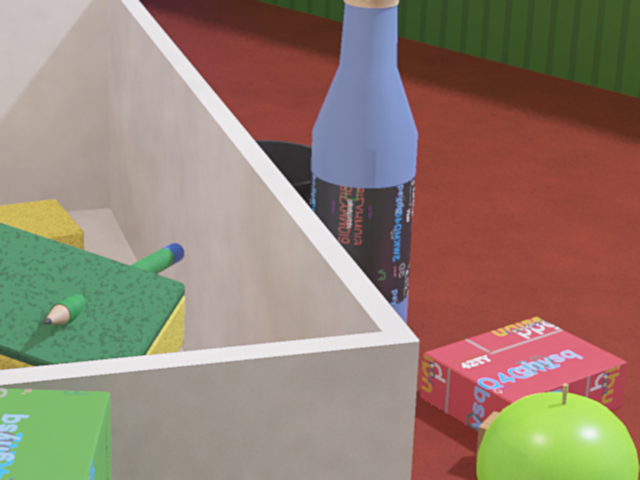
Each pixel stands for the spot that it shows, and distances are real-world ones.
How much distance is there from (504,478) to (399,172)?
0.219m

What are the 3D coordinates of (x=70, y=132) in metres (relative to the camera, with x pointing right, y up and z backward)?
(-0.176, 0.076, -1.143)

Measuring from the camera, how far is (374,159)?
0.898m

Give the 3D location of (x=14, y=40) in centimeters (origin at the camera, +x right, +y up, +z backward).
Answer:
(-20.9, 13.7, -110.7)

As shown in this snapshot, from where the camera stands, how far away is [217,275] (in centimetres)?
85.5

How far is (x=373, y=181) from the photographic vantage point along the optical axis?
2.961ft

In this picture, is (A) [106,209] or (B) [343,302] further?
(A) [106,209]

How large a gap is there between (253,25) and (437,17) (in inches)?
7.79

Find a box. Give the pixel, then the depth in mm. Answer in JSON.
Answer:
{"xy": [518, 371], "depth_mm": 889}

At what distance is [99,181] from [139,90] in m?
0.153

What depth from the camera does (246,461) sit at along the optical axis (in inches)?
23.23

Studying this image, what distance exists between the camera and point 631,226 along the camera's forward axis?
118.3cm

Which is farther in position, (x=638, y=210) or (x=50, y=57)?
(x=638, y=210)

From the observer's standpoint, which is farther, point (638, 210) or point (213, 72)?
point (213, 72)

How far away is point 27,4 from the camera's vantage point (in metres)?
1.100

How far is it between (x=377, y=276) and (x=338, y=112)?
0.322 ft

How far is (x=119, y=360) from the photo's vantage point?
22.43 inches

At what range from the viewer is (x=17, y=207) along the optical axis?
1.082m
